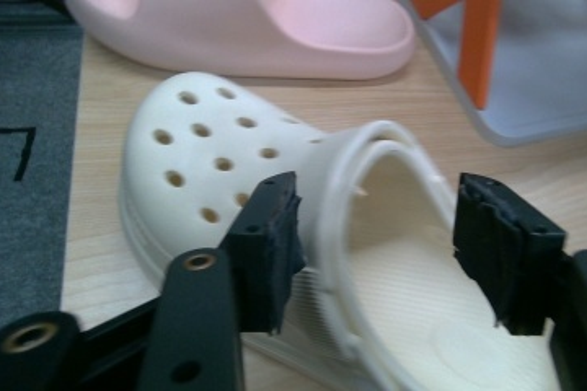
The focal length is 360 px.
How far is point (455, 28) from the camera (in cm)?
32.8
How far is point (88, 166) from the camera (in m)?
0.21
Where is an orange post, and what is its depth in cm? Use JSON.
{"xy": [478, 70], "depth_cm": 26.8}
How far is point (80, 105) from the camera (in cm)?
23.3
